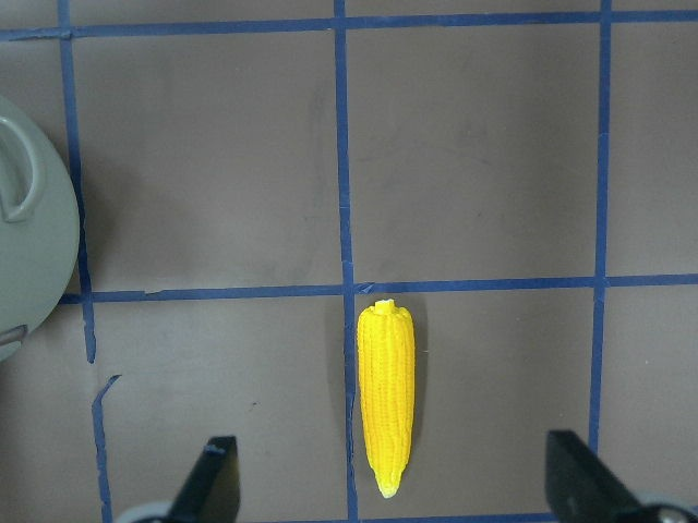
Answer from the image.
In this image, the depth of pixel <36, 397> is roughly 484 mm.
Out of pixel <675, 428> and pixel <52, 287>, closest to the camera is pixel <52, 287>.
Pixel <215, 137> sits 456 mm from the camera.
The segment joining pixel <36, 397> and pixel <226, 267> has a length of 225 mm.
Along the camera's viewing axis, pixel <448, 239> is 469 mm out.
